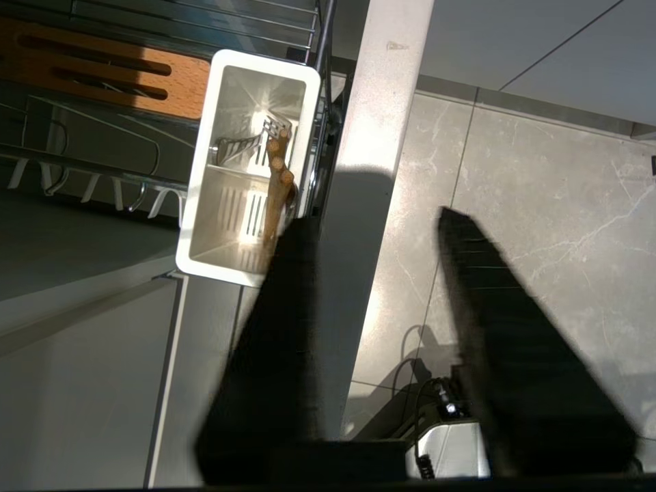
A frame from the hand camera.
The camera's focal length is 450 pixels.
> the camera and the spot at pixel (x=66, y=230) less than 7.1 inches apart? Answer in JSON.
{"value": false}
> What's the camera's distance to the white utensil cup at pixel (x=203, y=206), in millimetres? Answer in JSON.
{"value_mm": 328}
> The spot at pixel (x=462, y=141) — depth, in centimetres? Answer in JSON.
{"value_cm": 86.8}
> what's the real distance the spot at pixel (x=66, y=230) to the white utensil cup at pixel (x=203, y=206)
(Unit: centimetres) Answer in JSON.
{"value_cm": 20.3}
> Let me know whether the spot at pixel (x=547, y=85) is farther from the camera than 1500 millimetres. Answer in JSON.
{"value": false}
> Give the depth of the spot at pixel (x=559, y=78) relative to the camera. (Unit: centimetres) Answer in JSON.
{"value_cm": 65.7}
